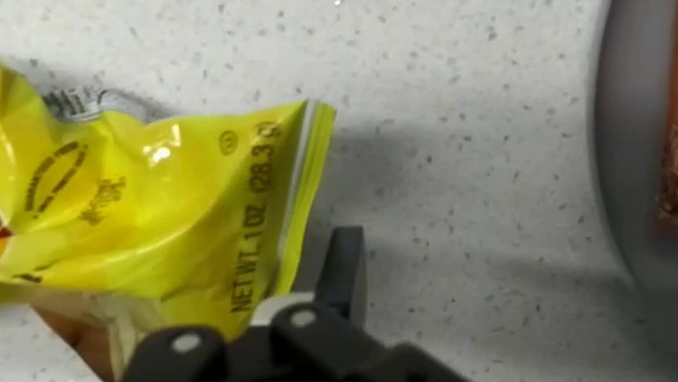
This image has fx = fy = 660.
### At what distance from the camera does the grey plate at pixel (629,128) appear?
20.1 cm.

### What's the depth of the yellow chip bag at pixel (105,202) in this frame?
20.3 cm.

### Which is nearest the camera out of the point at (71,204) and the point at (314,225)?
The point at (71,204).

